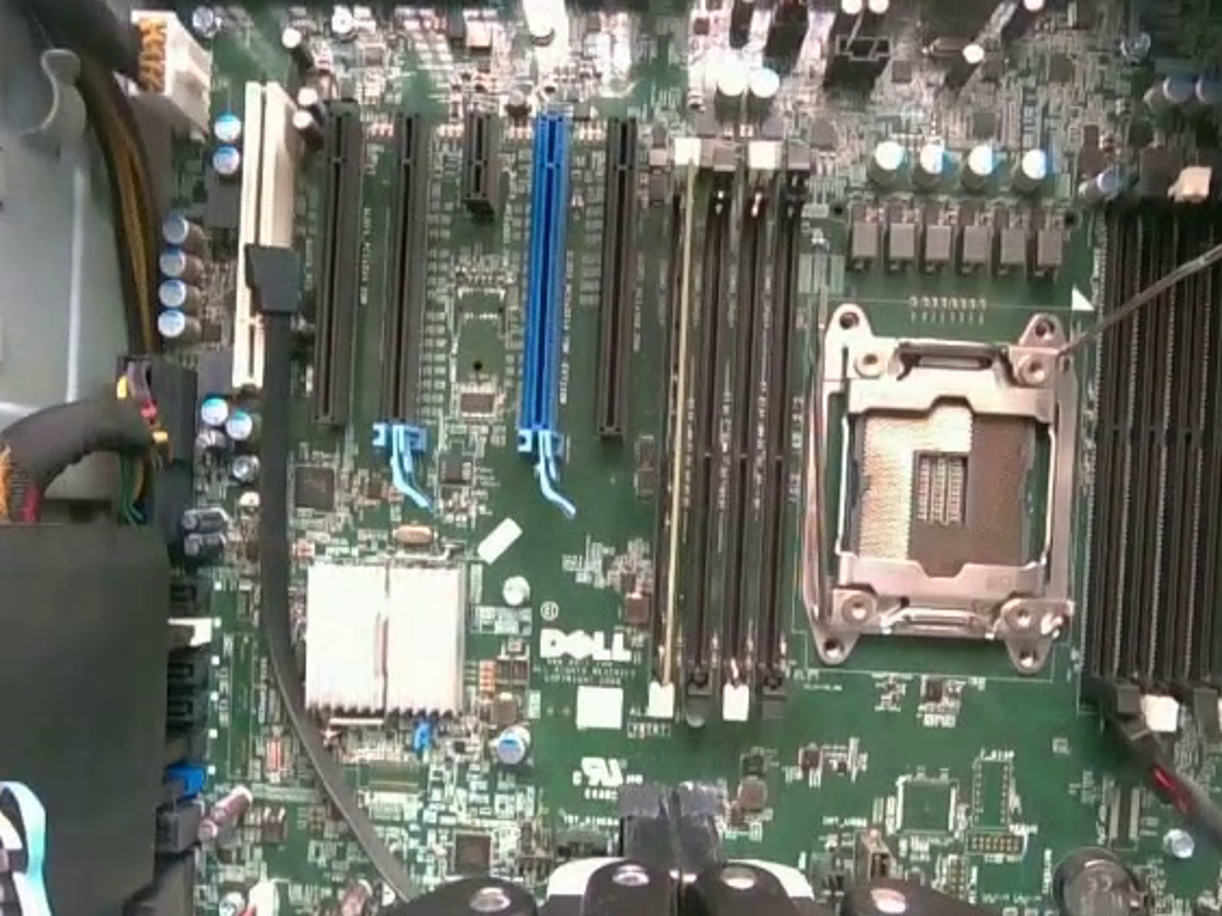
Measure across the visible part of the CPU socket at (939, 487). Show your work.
Physical size ≈ 8.4 cm
Edges: (936, 637), (943, 342)
Size in the image = √((943 - 936)² + (637 - 342)²) = 295 px
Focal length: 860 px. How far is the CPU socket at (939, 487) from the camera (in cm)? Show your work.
Depth = focal length · physical size / size in the image = 860 · 8.4 / 295 = 24.5 cm
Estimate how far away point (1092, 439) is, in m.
0.245
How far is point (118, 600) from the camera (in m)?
0.210
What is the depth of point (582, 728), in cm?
25.2
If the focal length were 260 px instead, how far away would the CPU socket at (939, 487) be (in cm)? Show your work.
Depth = focal length · physical size / size in the image = 260 · 8.4 / 295 = 7.4 cm
